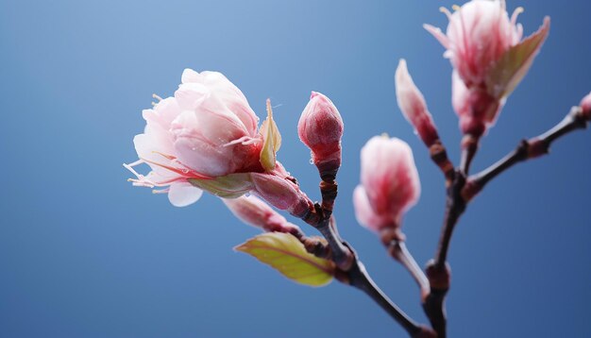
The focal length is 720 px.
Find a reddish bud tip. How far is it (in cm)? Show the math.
Position in the image: (385, 183)
Opposite edges: (379, 231), (393, 138)
Size in the image = sqrt((393 - 379)^2 + (231 - 138)^2) = 94 px
Real size: about 2.1 cm
Distance from the camera = focal length * real size / size in the image = 720 * 2.1 / 94 = 16.1 cm
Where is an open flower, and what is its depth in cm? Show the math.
Position in the image: (204, 141)
Opposite edges: (125, 165), (272, 122)
Size in the image = sqrt((272 - 125)^2 + (165 - 122)^2) = 153 px
Real size: about 3.5 cm
Distance from the camera = focal length * real size / size in the image = 720 * 3.5 / 153 = 16.5 cm
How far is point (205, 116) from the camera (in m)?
0.157
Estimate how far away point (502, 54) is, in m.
0.150
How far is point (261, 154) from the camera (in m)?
0.163
